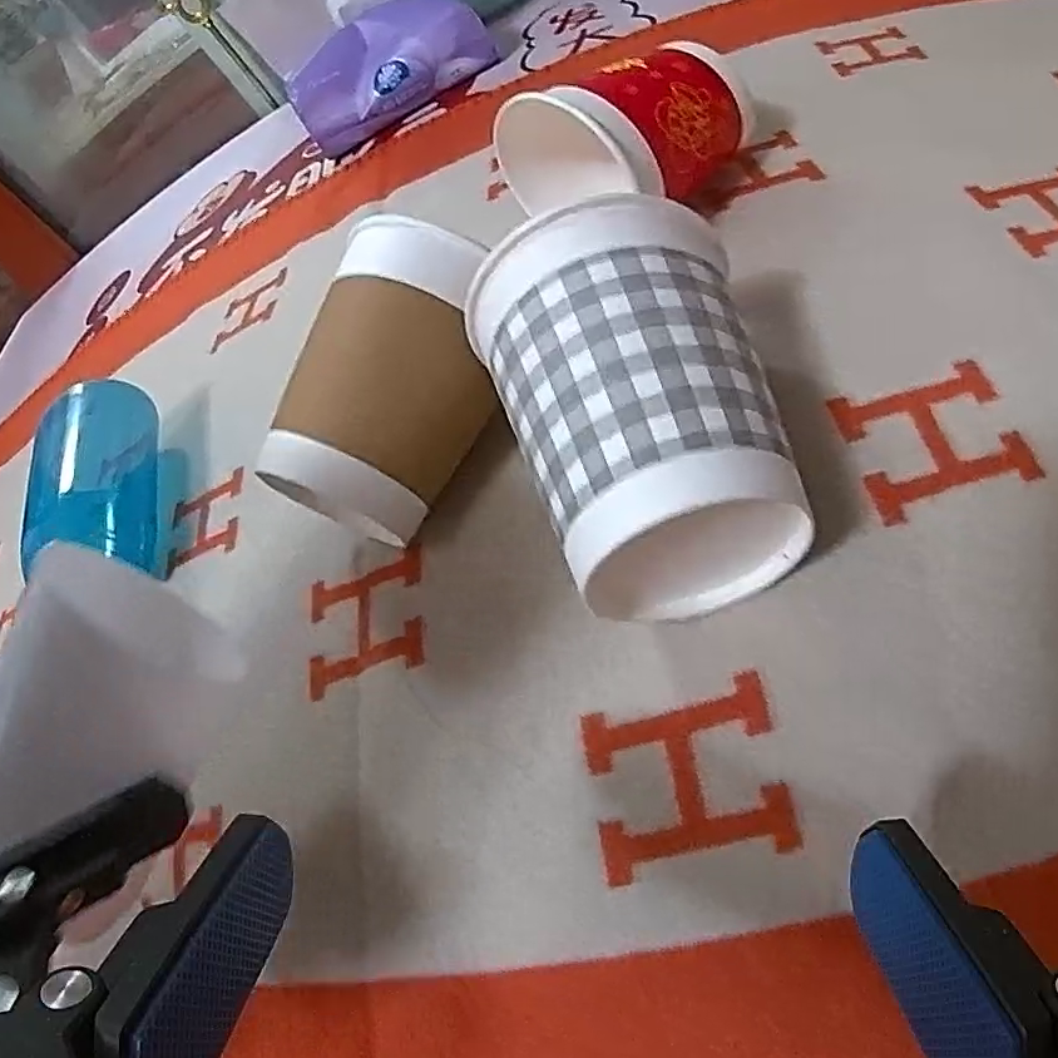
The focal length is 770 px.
- Compared with the red cup located at <659, 120>, does the white plastic cup located at <603, 324> have more room between it and the photo's top edge?
- Yes
- Suppose the gripper picks items starting from the bottom of the frame and working up. Which of the red cup located at <659, 120> or the white plastic cup located at <603, 324> does it pick first?
- The white plastic cup
